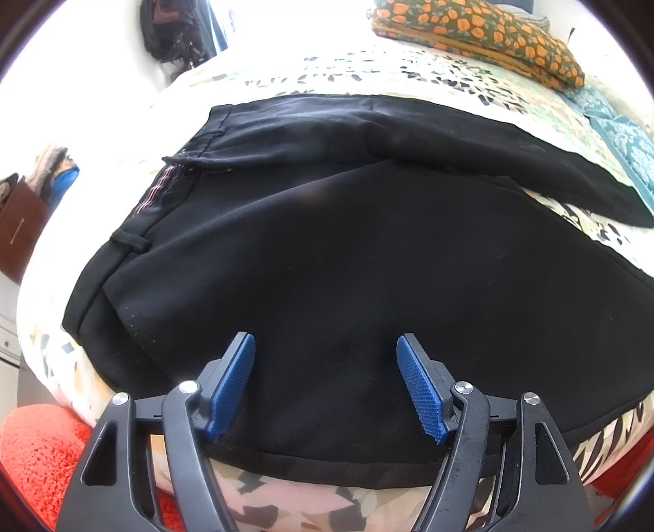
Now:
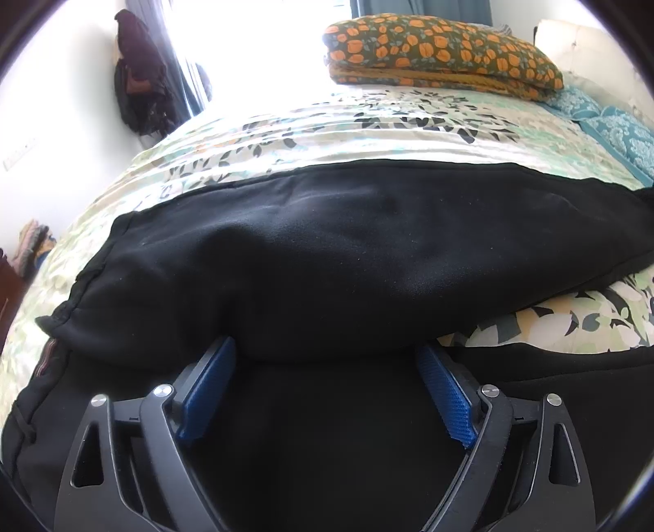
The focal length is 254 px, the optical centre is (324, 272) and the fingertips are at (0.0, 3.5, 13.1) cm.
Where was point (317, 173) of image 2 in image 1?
[388, 100]
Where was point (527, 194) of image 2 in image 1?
[518, 141]
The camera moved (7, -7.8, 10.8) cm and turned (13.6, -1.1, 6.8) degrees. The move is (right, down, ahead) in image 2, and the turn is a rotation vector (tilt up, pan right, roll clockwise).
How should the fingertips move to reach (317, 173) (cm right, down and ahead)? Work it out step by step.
In image 1: (388, 100)
Lens distortion: too large to triangulate
Estimated depth ≈ 20.5 cm
Right of the camera ≈ -0.6 cm
Down from the camera ≈ -8.4 cm
From the fingertips = (right, down, depth) - fingertips = (-0.6, -8.4, 20.5) - (0.0, 3.5, 13.1) = (-0.6, -11.9, 7.4) cm
Between the fingers? no
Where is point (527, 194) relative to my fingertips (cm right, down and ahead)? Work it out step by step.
In image 1: (518, 141)
Lens distortion: too large to triangulate
Estimated depth ≈ 15.2 cm
Right of the camera ≈ 16.6 cm
Down from the camera ≈ -6.4 cm
From the fingertips = (right, down, depth) - fingertips = (16.6, -6.4, 15.2) - (0.0, 3.5, 13.1) = (16.6, -9.9, 2.1) cm
Between the fingers? no
